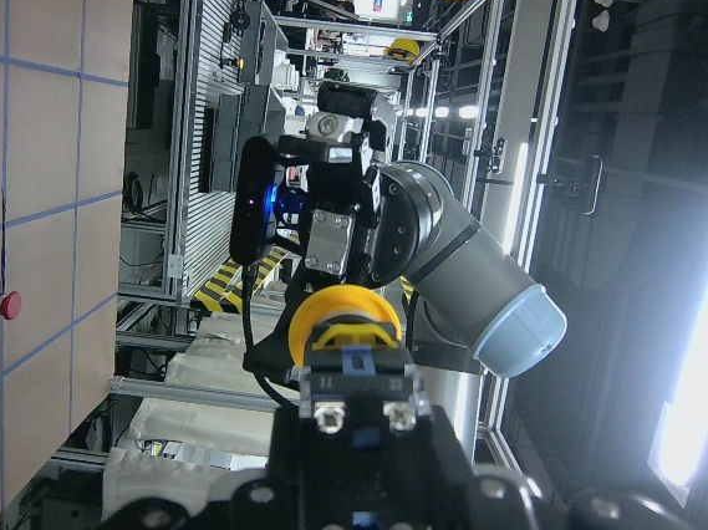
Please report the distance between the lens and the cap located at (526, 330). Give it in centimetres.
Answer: 43.4 centimeters
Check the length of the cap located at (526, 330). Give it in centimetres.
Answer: 7.3 centimeters
